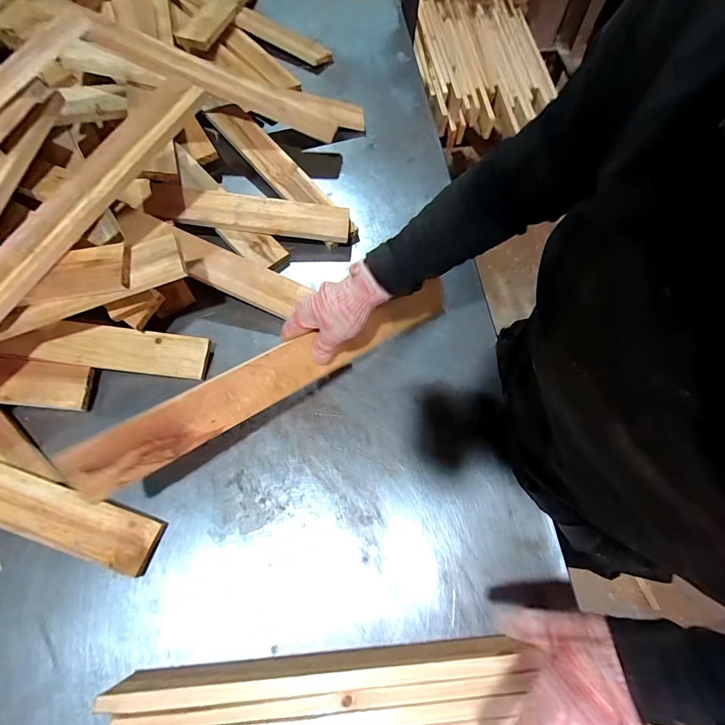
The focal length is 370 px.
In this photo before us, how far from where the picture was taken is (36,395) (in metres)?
0.493

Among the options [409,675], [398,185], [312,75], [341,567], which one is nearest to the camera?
[409,675]

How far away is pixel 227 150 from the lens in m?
0.734

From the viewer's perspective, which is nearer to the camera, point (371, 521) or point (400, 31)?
point (371, 521)

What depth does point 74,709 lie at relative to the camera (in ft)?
1.268

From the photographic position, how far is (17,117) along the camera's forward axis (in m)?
0.480

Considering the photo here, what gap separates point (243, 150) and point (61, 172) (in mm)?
291

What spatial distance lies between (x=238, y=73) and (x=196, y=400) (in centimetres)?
75.9

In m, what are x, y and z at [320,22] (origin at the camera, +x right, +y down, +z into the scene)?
(-0.098, -0.791, 0.868)

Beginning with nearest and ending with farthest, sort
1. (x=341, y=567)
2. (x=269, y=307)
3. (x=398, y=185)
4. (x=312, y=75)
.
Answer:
(x=341, y=567) < (x=269, y=307) < (x=398, y=185) < (x=312, y=75)

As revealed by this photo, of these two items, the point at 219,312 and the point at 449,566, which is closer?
the point at 449,566

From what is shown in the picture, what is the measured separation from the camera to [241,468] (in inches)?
19.12

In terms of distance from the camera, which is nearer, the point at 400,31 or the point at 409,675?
the point at 409,675

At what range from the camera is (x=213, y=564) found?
445mm

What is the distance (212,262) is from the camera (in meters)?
0.569

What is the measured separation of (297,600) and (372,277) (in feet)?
1.249

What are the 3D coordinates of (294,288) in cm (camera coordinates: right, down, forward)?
(-10.5, -11.4, 57.3)

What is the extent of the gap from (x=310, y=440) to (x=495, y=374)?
280 mm

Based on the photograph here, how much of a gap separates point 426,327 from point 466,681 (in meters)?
0.417

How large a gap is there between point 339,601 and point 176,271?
1.460 ft

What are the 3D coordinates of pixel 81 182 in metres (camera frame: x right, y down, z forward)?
(-0.355, -0.227, 0.471)

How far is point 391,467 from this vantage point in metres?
0.492

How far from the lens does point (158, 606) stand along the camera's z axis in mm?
427
